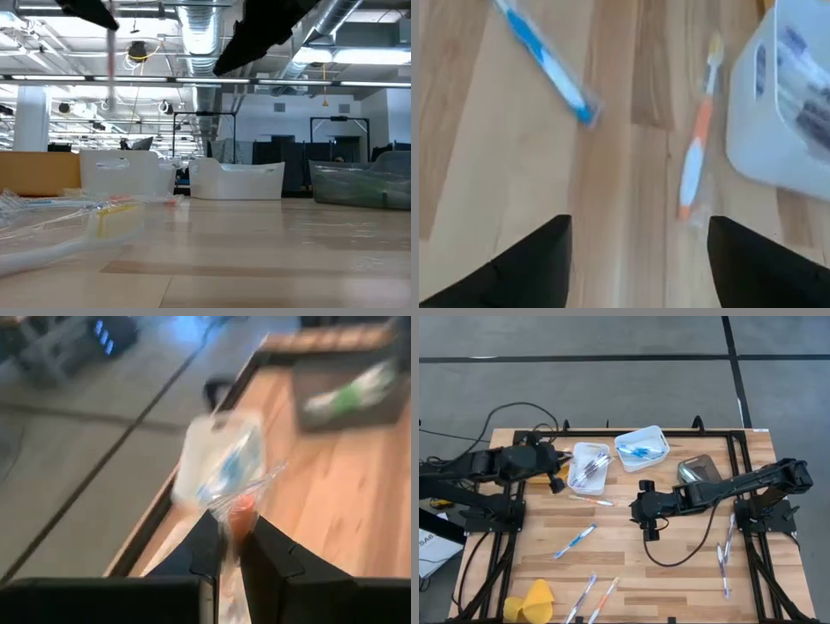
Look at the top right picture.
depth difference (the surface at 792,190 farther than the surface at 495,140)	47 millimetres
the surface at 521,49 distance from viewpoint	321 millimetres
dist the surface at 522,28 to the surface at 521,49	18 millimetres
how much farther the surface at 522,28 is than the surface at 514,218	58 millimetres
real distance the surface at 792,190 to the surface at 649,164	125 millimetres
